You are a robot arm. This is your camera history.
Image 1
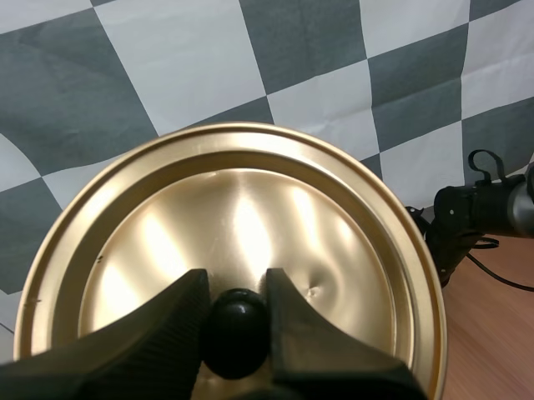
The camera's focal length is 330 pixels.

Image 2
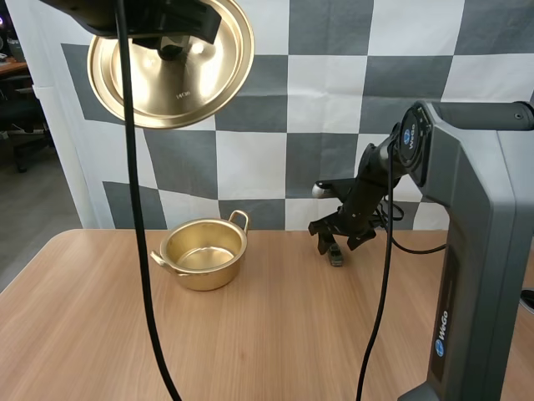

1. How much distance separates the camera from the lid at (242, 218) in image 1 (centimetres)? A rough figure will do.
15 centimetres.
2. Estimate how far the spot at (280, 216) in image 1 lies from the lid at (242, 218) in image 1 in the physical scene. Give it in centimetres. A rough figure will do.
2 centimetres.
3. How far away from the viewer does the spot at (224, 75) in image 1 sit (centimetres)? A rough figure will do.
43 centimetres.
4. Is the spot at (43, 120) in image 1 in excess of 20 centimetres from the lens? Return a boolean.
True
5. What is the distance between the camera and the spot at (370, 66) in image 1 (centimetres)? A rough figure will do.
47 centimetres.
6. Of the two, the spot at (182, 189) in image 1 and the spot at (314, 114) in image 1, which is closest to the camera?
The spot at (182, 189) in image 1.
